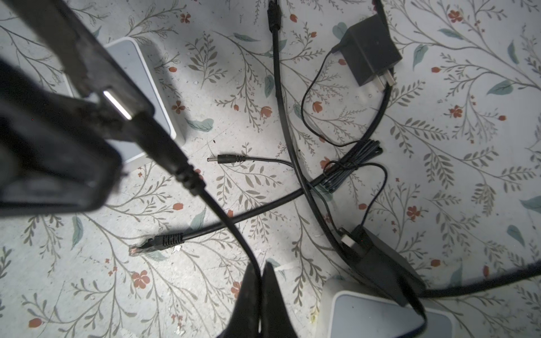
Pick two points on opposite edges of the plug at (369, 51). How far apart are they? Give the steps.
Physical size ≈ 6.7 cm
Edge pixels: (351, 26), (393, 84)
Size in pixels = √((393 - 351)² + (84 - 26)²) = 72 px
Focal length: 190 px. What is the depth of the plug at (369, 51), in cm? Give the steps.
Distance from the camera = focal length · physical size / size in pixels = 190 · 6.7 / 72 = 17.7 cm
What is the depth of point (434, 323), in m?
0.15
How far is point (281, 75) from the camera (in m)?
0.20
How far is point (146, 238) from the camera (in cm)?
17.5
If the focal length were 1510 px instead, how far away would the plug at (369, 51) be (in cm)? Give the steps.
Distance from the camera = focal length · physical size / size in pixels = 1510 · 6.7 / 72 = 140.5 cm
